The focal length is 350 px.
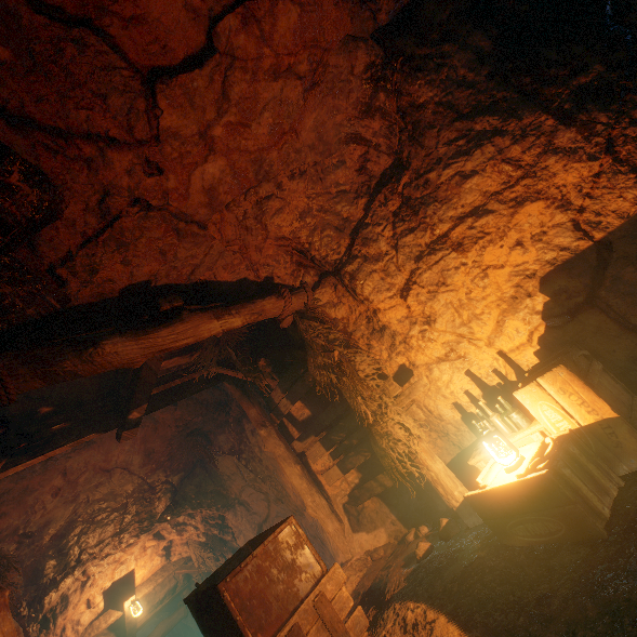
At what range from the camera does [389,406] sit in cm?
470

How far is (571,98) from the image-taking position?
3.18m

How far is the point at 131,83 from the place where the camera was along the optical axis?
7.78 ft

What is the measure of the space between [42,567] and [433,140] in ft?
31.8

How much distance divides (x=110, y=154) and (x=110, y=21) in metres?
0.86

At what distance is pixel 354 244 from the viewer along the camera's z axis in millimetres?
4741

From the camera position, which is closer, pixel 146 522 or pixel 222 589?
pixel 222 589

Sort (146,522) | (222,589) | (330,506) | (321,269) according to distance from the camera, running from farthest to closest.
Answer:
1. (146,522)
2. (330,506)
3. (321,269)
4. (222,589)

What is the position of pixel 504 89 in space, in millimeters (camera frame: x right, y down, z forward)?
(1862, -2287, 3504)

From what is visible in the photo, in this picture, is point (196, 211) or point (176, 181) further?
point (196, 211)

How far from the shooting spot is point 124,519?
7711 mm

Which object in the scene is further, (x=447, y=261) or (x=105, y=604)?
(x=105, y=604)

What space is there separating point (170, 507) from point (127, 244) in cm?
787

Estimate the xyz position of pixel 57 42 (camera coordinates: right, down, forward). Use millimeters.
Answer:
(-1490, -1574, 2032)

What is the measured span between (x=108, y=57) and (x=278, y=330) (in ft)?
13.6

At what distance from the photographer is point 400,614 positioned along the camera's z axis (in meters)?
3.48

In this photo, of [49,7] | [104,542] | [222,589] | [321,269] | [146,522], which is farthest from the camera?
[146,522]

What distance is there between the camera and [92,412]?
4.89m

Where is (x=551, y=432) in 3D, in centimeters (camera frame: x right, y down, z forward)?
(230, 113, 338)

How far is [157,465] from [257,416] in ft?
9.87

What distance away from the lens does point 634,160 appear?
2991 millimetres

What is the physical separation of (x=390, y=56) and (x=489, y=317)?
306 centimetres

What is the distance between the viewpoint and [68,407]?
4.86 metres
